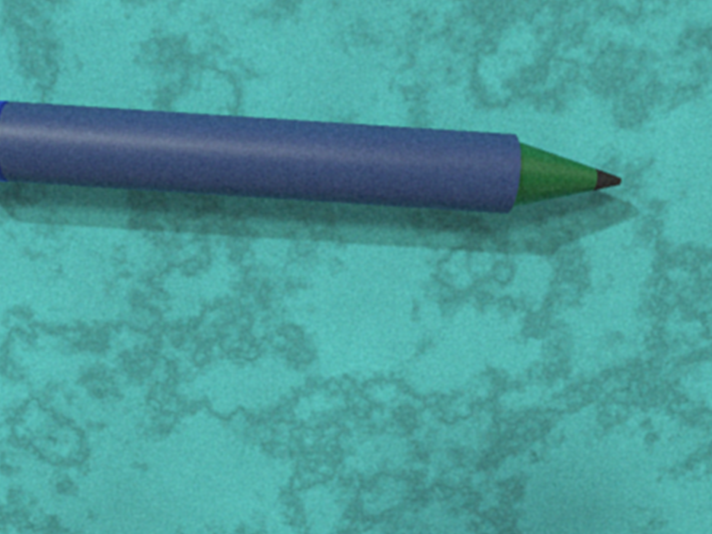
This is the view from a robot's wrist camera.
1. Guess how far the marker near (x=249, y=156) is from the lens. Say it as you would aloud.
sixteen centimetres
2. Which of the point at (x=612, y=47) or the point at (x=60, y=525) is the shorter distance from the camera?
the point at (x=612, y=47)
3. Tell me the distance from the camera to the point at (x=463, y=421). Say it as you would aloud.
twenty-one centimetres
4. what is distance between the point at (x=99, y=102) and the marker near (x=249, y=156)
Say it as you would aloud.
four centimetres
